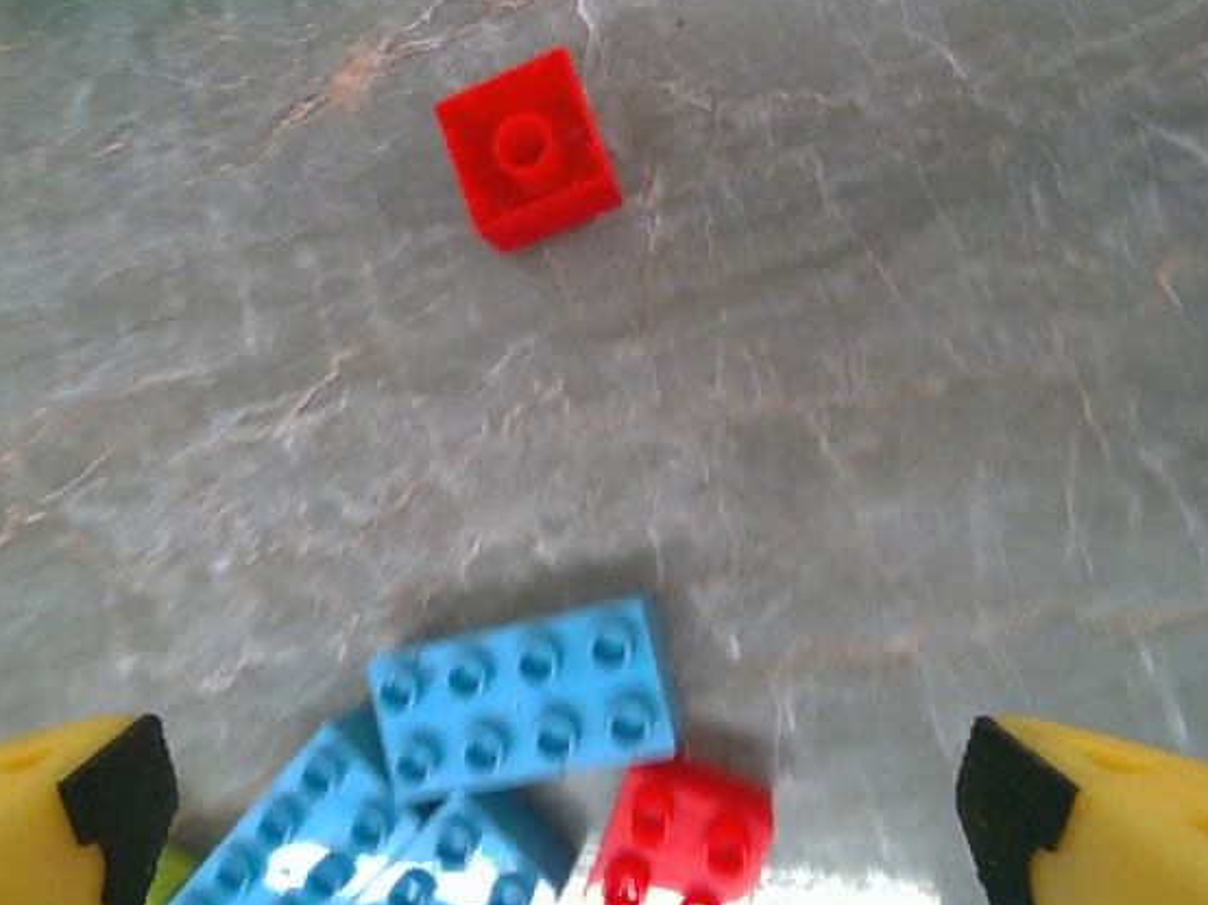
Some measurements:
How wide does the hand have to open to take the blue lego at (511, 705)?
33 millimeters
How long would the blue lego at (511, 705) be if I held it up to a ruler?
64 millimeters
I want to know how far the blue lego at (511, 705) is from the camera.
181 millimeters
